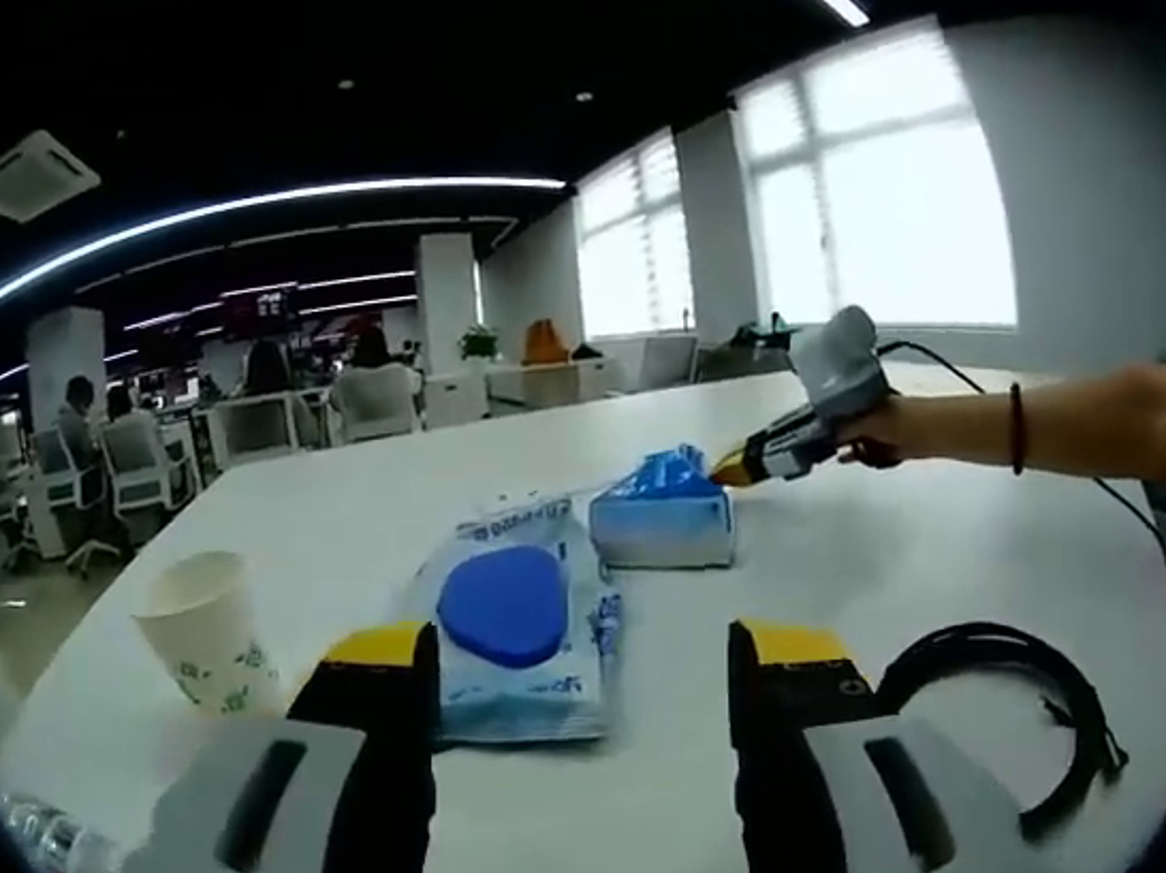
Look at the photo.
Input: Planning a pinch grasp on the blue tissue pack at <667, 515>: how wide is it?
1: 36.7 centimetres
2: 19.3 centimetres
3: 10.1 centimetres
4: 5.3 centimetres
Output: 3
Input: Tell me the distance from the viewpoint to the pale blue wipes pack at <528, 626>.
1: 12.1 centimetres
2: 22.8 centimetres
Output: 2
